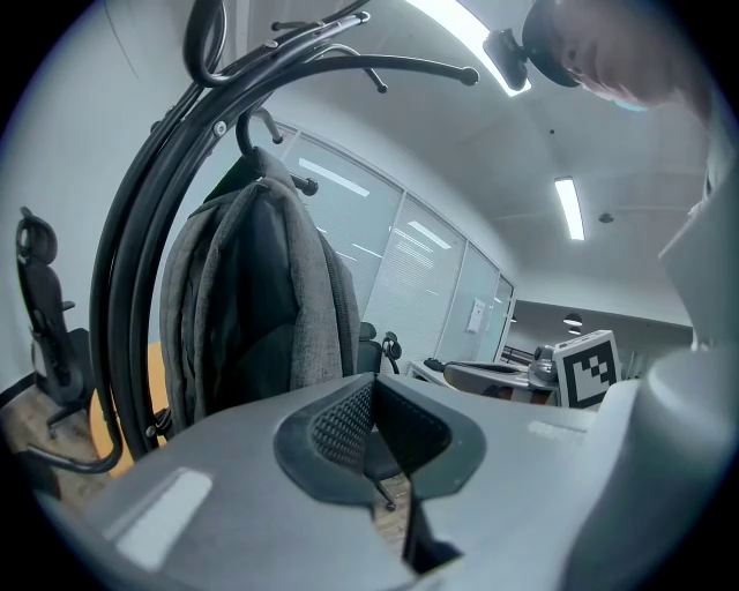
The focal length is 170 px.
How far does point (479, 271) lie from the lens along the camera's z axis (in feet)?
7.135

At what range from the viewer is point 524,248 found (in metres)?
2.695

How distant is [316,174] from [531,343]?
4825mm

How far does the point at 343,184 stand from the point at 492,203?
7.489ft

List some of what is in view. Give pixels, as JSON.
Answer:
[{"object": "backpack", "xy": [256, 312]}]

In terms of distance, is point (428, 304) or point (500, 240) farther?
point (500, 240)

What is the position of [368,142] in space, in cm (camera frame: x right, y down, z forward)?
(-2.6, -136.9, 129.9)

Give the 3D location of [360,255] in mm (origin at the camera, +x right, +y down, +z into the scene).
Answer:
(-89, -300, 1395)

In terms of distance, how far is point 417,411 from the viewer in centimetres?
7.2

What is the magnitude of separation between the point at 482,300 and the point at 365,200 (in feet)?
6.856

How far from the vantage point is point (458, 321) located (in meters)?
2.066

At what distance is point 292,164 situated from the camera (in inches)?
41.86

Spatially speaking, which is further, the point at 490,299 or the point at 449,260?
the point at 490,299

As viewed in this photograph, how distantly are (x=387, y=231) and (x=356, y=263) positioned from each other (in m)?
0.415

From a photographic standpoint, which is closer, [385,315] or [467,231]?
[385,315]

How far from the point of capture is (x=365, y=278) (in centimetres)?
143.2

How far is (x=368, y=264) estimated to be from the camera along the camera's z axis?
1435 mm

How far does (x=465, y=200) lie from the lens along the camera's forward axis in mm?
1921
